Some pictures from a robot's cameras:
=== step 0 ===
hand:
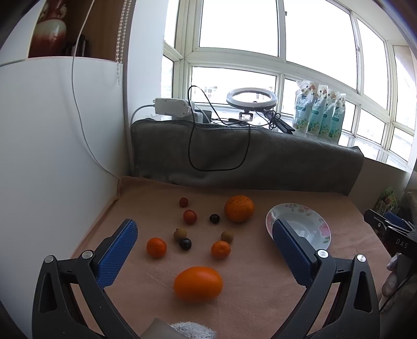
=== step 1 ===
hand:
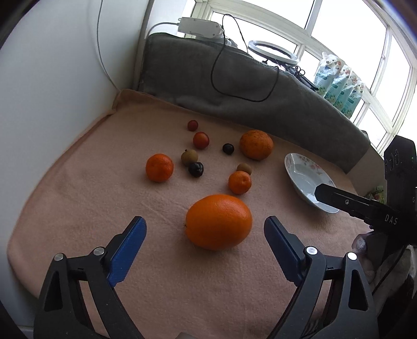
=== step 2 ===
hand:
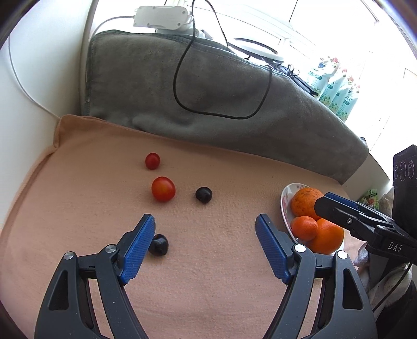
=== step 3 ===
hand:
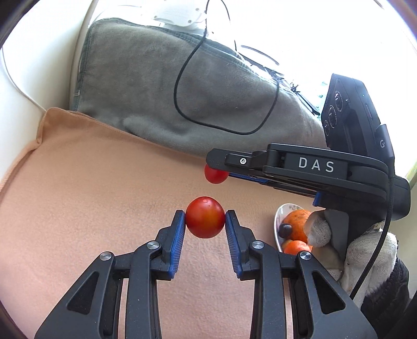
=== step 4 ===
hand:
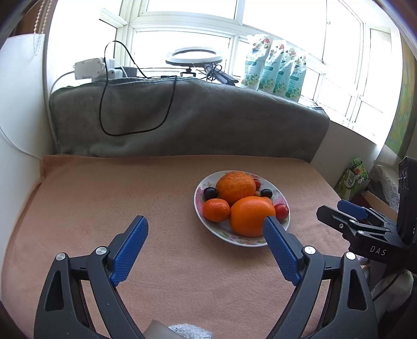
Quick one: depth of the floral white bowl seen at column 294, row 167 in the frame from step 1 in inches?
13.5 inches
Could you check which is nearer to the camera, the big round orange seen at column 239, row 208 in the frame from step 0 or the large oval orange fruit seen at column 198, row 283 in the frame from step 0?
the large oval orange fruit
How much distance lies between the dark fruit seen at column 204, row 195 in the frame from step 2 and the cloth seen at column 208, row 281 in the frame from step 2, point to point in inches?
4.6 inches
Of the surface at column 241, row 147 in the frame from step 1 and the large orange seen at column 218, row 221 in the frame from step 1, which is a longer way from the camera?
the surface at column 241, row 147 in the frame from step 1
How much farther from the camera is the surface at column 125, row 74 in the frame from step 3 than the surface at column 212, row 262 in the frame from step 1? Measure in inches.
1.2 inches
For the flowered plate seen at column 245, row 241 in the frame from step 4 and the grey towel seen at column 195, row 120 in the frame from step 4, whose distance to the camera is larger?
the grey towel
